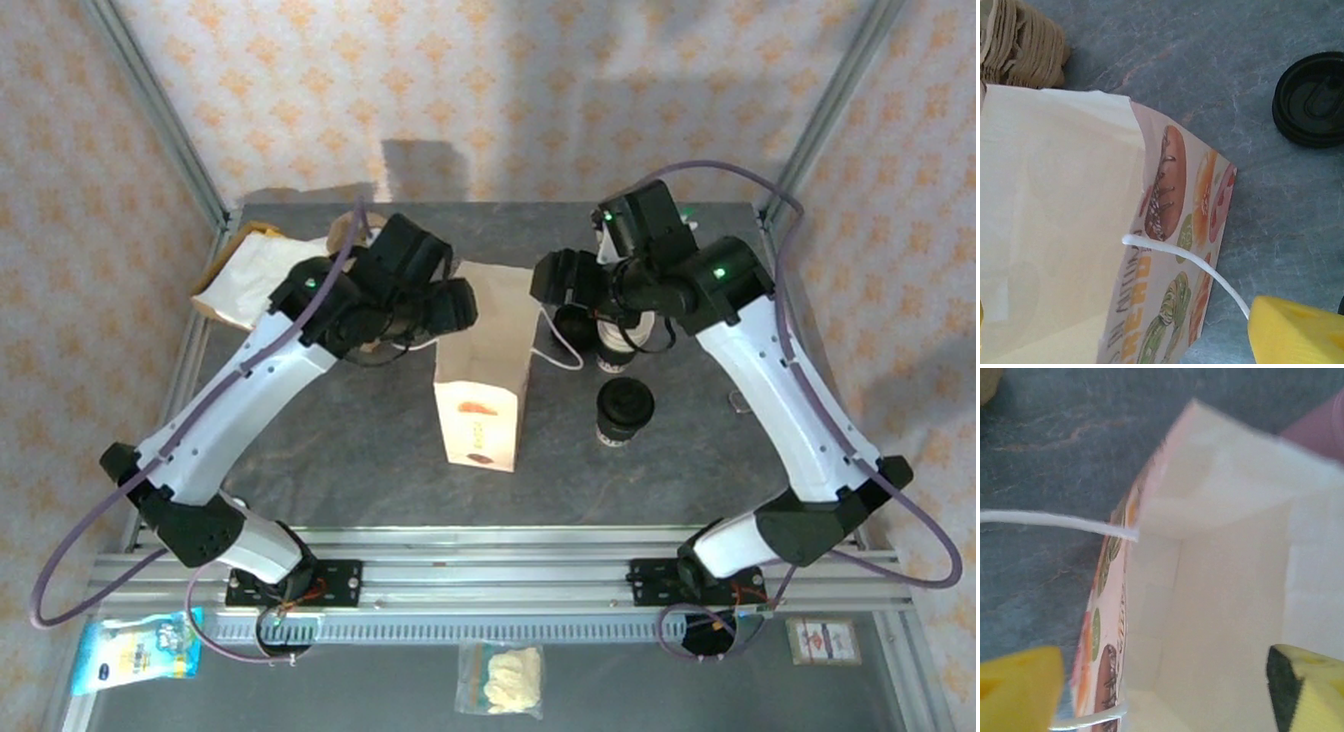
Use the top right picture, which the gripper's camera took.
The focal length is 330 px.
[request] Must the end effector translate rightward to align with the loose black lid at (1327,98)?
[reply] yep
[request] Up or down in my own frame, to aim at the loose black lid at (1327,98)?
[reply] up
